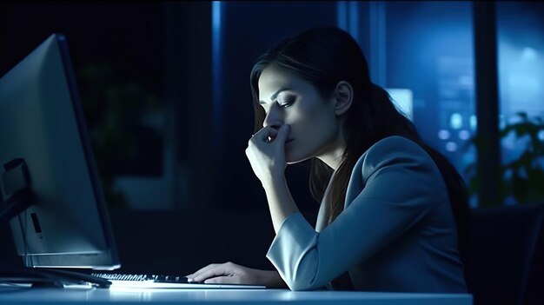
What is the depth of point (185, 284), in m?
2.40
